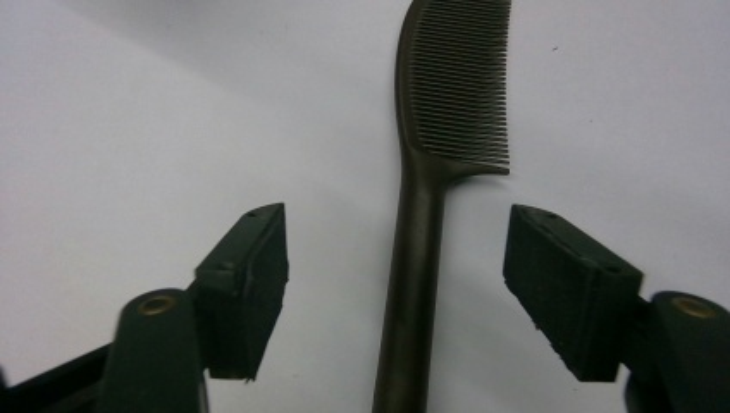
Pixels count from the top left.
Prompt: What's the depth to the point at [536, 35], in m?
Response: 0.181

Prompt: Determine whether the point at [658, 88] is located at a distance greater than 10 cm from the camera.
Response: yes

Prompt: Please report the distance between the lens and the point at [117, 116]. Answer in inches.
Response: 7.2

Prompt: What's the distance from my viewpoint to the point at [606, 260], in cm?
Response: 7.1

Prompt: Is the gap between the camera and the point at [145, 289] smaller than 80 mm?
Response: no

